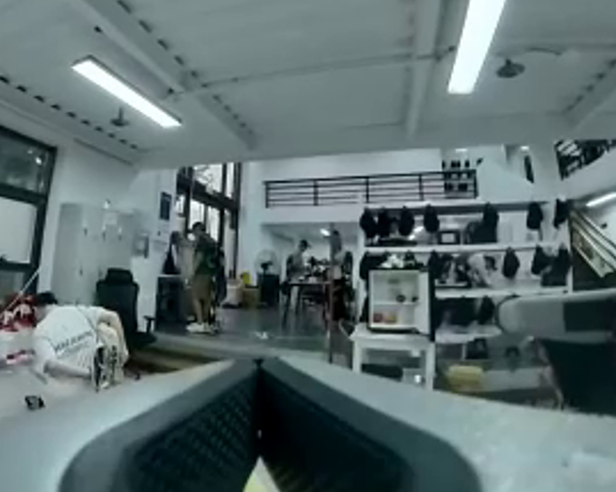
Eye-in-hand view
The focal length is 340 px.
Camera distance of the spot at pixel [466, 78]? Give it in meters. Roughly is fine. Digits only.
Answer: 2.2
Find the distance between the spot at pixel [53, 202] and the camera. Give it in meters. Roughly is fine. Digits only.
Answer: 3.2
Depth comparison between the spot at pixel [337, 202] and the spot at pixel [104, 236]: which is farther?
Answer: spot at pixel [337, 202]
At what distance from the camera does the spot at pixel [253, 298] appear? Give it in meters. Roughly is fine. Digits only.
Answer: 5.8
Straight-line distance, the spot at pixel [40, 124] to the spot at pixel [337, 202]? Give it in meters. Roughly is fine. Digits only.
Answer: 4.6
